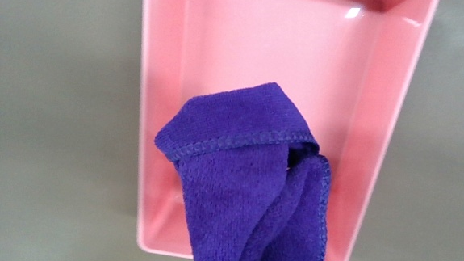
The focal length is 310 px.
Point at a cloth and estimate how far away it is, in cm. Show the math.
Position in the image: (250, 200)
Opposite edges: (188, 232), (328, 196)
Size in the image = sqrt((328 - 188)^2 + (232 - 196)^2) = 145 px
True size ≈ 7.6 cm
Distance = focal length * true size / size in the image = 310 * 7.6 / 145 = 16.2 cm
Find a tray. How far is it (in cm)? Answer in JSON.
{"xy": [242, 31], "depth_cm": 36.0}
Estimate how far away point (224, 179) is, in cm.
15.4
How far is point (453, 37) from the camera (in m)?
0.358
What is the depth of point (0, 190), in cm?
45.0
